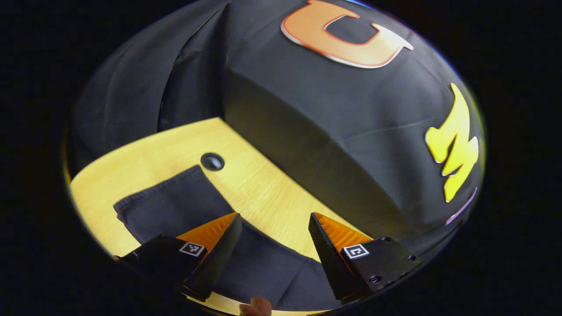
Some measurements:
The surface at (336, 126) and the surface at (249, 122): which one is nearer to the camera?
The surface at (336, 126) is in front.

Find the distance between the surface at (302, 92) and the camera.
It's roughly 25.2 cm from the lens.

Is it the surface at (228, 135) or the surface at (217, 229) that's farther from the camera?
My answer is the surface at (228, 135).

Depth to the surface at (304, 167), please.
The surface at (304, 167) sits about 34.4 cm away.

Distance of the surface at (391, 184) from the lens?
Roughly 24.8 cm from the viewpoint.

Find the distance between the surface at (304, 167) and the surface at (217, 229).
Around 27.5 cm, point to point.

